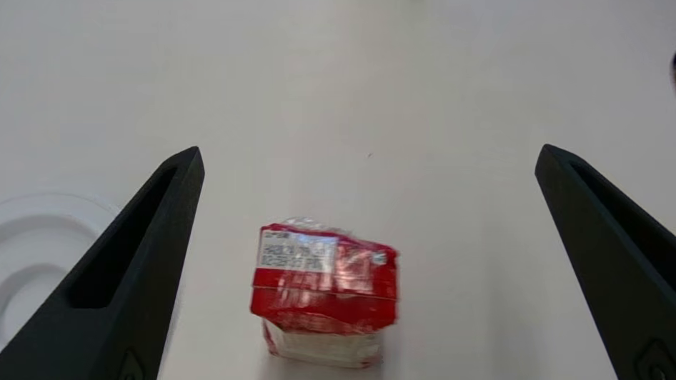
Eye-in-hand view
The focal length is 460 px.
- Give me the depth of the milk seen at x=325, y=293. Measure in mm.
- Around 143 millimeters
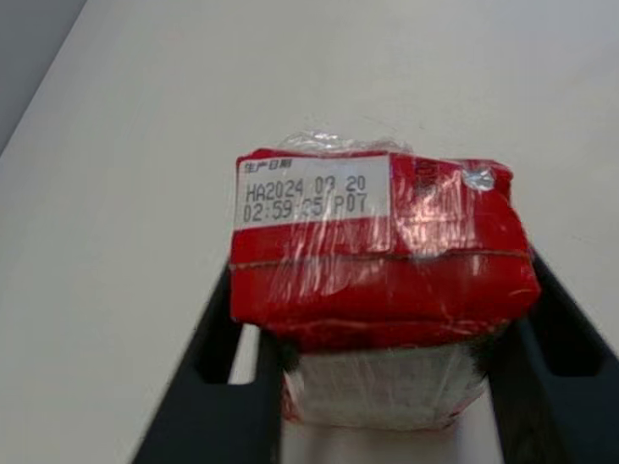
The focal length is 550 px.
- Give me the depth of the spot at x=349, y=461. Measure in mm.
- Around 152 millimeters
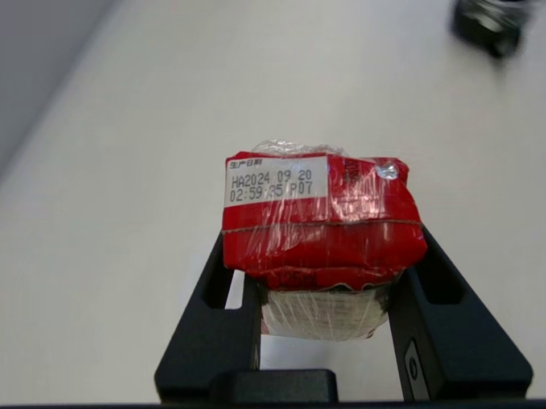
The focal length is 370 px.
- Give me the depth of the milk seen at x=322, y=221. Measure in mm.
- Around 73 millimeters
